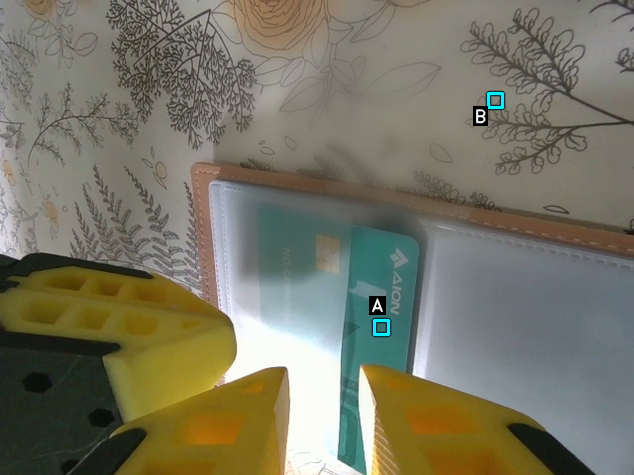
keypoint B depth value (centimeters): 8.7
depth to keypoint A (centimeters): 11.6
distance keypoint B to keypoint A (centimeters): 6.8
